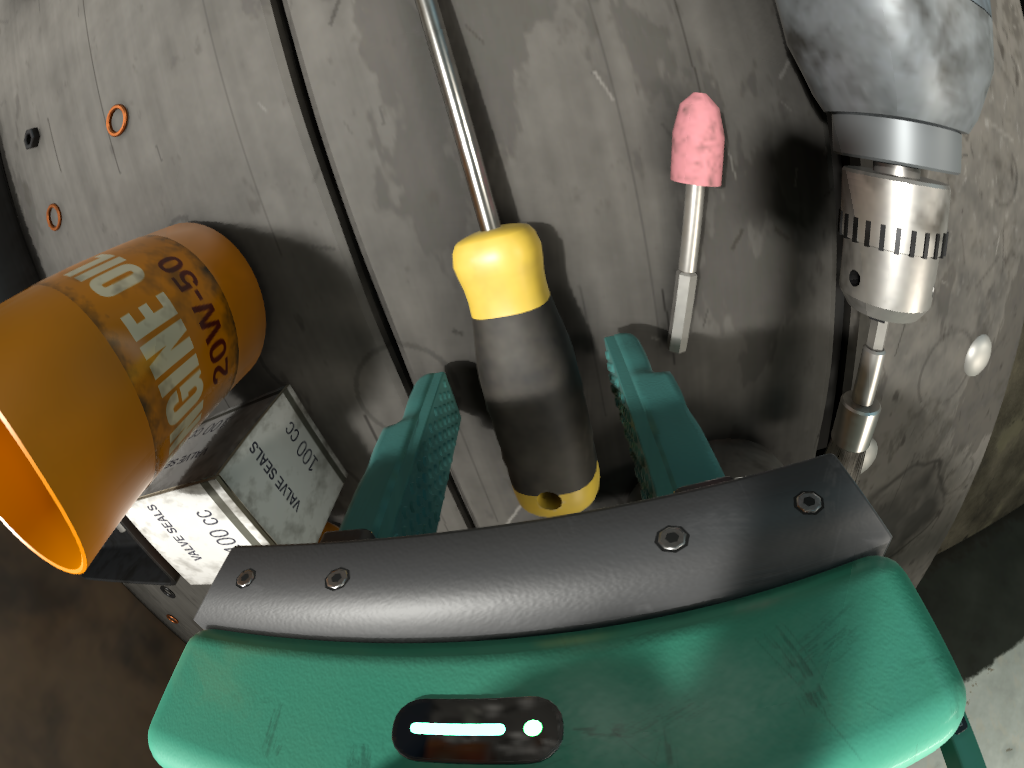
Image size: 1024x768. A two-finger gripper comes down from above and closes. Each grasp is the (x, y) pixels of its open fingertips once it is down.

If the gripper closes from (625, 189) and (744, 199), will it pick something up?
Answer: Yes

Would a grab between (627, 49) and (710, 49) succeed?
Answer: No

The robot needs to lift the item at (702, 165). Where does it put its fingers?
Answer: [[646, 226], [727, 233]]

